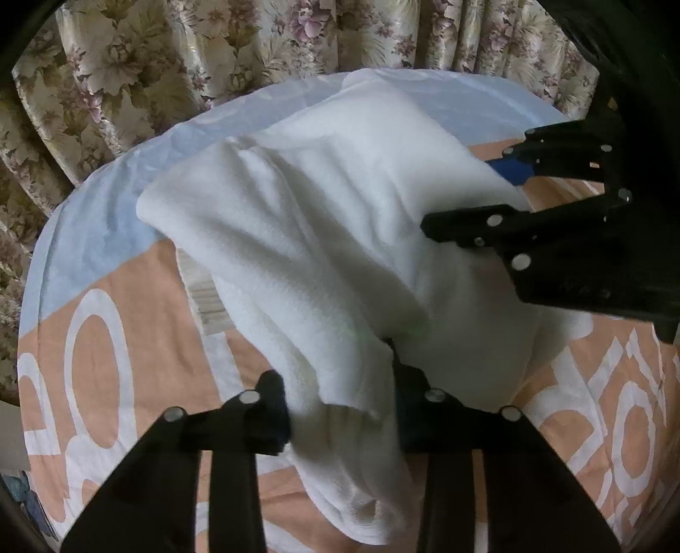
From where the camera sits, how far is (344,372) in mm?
79

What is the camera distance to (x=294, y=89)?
0.287 m

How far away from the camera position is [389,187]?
0.128 m

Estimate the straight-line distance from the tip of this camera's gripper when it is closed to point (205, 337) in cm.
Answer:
7.9

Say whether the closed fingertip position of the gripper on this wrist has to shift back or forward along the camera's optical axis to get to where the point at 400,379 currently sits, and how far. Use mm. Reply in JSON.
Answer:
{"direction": "back", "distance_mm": 44}

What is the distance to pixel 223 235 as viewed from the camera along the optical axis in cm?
8.6

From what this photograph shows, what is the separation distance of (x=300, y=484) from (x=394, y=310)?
9.9 cm

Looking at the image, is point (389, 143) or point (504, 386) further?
point (389, 143)

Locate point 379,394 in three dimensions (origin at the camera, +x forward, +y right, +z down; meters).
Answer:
(0.083, 0.013, 0.039)

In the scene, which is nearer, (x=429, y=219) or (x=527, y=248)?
(x=527, y=248)

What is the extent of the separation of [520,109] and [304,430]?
0.474 meters

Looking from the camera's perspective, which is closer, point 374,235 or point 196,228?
point 196,228

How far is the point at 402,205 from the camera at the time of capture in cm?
12.6

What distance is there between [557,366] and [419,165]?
148mm

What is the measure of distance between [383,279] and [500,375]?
0.078m

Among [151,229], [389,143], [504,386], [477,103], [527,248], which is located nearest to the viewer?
[527,248]

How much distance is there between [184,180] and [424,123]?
0.437ft

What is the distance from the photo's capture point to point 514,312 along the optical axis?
113 mm

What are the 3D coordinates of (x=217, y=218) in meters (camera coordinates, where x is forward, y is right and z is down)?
(0.091, -0.048, -0.024)

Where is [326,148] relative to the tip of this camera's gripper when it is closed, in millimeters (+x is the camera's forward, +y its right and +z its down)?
(7, -9, -110)

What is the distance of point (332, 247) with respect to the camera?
116 mm

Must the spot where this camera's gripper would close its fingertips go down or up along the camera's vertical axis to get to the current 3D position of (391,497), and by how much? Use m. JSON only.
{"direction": "down", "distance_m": 0.046}

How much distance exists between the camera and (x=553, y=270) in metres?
0.060

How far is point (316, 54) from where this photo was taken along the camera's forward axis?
1.237ft

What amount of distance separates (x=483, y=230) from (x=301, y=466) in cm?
11.6

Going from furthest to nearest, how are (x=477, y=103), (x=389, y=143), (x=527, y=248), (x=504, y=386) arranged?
(x=477, y=103) > (x=389, y=143) > (x=504, y=386) > (x=527, y=248)

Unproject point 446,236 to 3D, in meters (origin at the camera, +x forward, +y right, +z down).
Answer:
(0.115, 0.049, -0.020)
